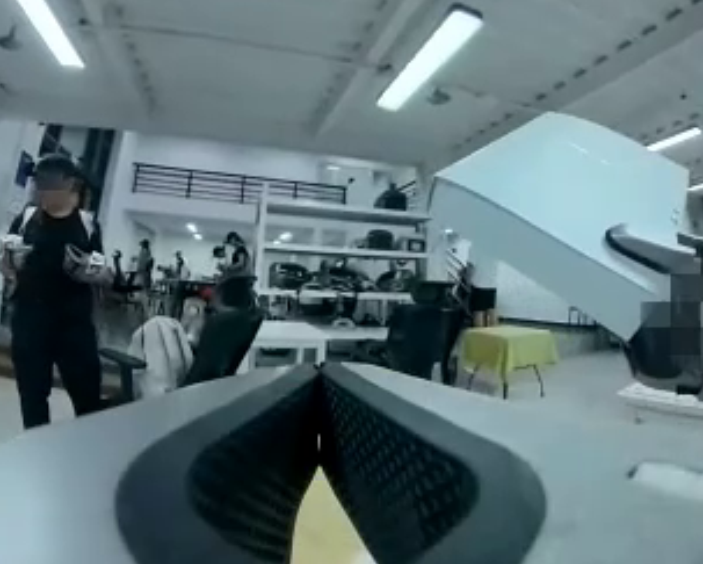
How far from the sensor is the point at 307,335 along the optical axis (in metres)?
2.715

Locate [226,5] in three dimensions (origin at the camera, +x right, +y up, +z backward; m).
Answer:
(-0.900, 1.938, -1.891)

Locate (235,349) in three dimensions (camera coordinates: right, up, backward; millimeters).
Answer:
(-555, -343, -1699)

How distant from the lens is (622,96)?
289.2cm

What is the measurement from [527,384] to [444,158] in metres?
3.013

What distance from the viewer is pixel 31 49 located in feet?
6.696

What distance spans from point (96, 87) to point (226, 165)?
3.036 meters

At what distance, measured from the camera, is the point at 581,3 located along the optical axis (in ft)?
5.720

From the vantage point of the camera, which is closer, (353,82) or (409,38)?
(409,38)

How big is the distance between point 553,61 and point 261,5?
2.558 m

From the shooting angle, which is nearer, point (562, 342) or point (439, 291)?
point (439, 291)

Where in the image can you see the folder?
(581, 205)

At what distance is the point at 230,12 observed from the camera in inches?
77.12

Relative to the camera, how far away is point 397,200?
396.4 cm

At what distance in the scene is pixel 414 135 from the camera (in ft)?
13.857

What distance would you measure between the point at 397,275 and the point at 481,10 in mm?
2850

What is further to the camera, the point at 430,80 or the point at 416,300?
the point at 430,80

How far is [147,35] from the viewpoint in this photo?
7.002 ft
